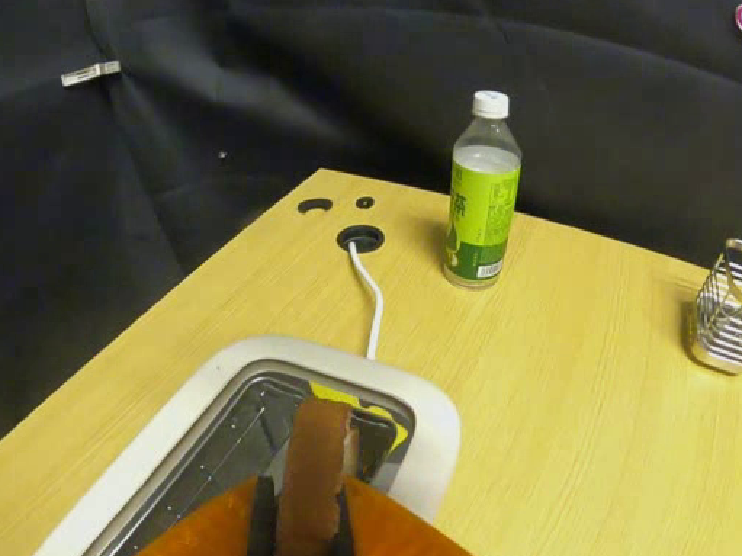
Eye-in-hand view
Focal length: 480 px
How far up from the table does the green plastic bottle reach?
8.5 inches.
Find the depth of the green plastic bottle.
15.2 inches.
